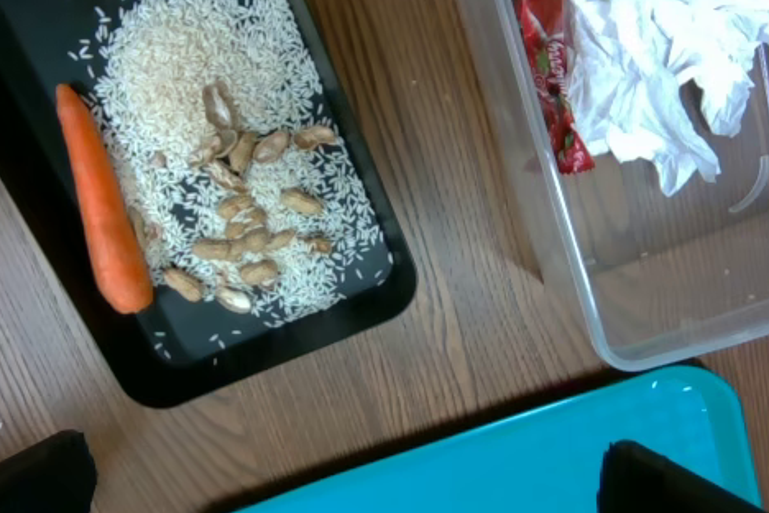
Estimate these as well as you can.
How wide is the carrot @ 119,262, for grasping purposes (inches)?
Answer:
About 0.9 inches across.
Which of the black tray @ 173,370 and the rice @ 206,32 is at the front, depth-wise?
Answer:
The nearer one is the rice.
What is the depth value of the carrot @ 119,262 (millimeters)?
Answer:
The carrot @ 119,262 sits about 309 millimeters away.
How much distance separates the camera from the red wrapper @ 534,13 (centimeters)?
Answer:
Approximately 27.3 centimeters.
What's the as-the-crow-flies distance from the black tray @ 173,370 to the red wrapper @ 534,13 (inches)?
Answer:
They're about 11.8 inches apart.
